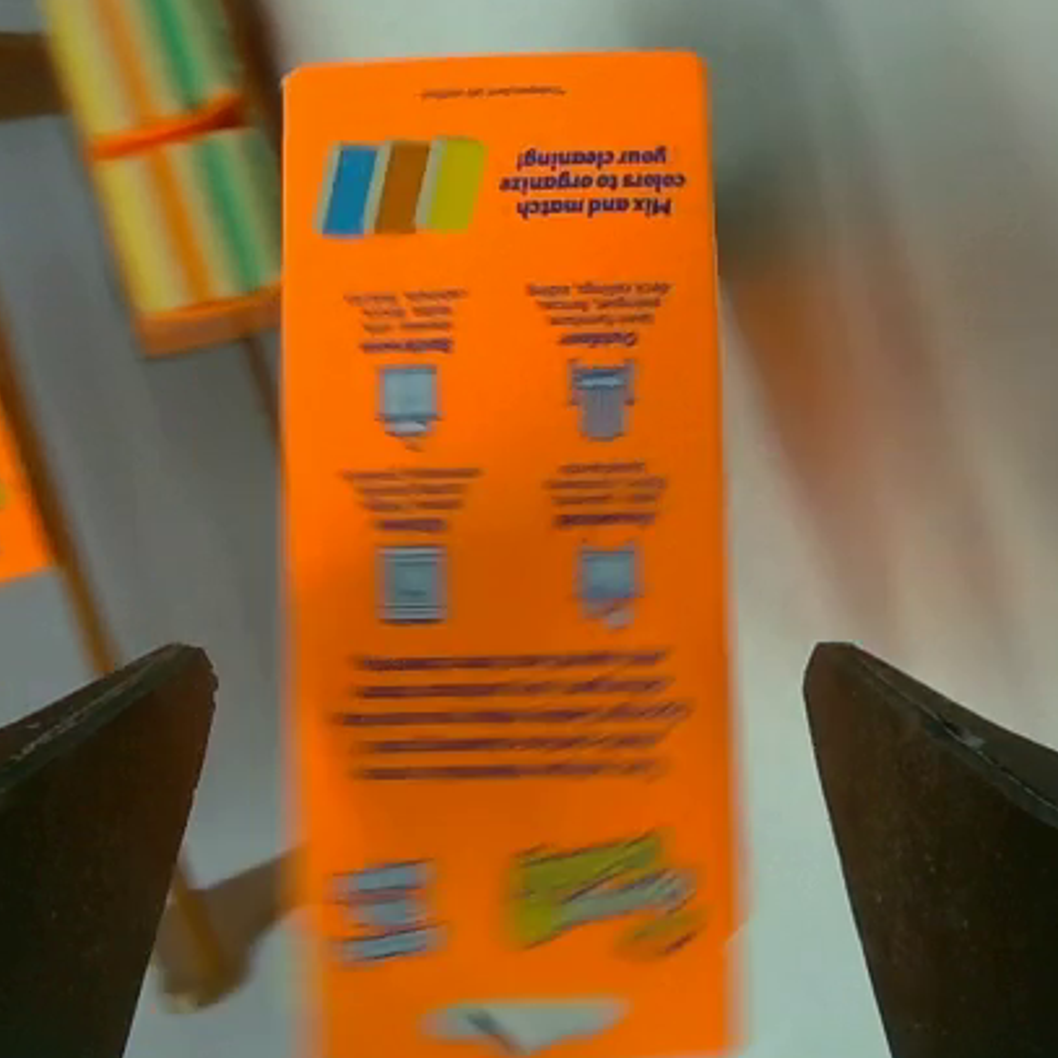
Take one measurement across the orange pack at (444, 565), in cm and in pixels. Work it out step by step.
Physical span ≈ 5.9 cm
Edges: (290, 570), (721, 557)
Span in the image = sqrt((721 - 290)^2 + (570 - 557)^2) = 431 px
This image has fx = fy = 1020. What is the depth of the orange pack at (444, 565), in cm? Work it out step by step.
Depth = focal length * physical span / span in the image = 1020 * 5.9 / 431 = 14.0 cm
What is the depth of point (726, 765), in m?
0.14
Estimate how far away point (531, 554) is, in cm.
13.9
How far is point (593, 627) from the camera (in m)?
0.14
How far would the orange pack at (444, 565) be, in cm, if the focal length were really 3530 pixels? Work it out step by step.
Depth = focal length * physical span / span in the image = 3530 * 5.9 / 431 = 48.3 cm
